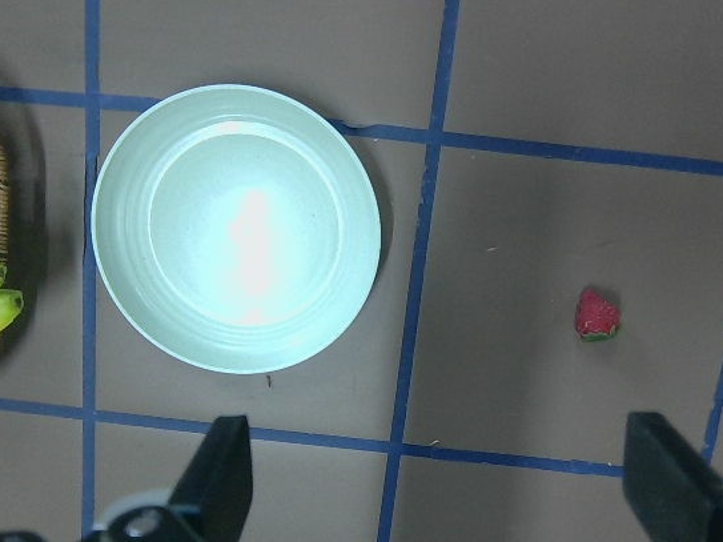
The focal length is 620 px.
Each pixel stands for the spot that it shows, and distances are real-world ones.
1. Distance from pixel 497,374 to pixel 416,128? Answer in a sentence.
A straight line from pixel 416,128 to pixel 497,374 would be 19.1 centimetres long.
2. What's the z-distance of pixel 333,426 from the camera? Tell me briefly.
The camera sees pixel 333,426 at a depth of 48.2 centimetres.
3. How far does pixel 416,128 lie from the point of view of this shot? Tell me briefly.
The depth at pixel 416,128 is 43.1 centimetres.
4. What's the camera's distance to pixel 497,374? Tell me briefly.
The camera sees pixel 497,374 at a depth of 46.4 centimetres.
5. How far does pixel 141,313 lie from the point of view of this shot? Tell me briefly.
Along the camera's viewing axis, pixel 141,313 is 44.9 centimetres out.
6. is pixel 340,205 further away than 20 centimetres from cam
Yes.
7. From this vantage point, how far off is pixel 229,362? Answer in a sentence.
From the look of it, pixel 229,362 is 45.3 centimetres from the camera.
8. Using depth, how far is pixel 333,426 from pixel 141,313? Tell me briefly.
The estimated distance from pixel 141,313 to pixel 333,426 is 16.5 centimetres.
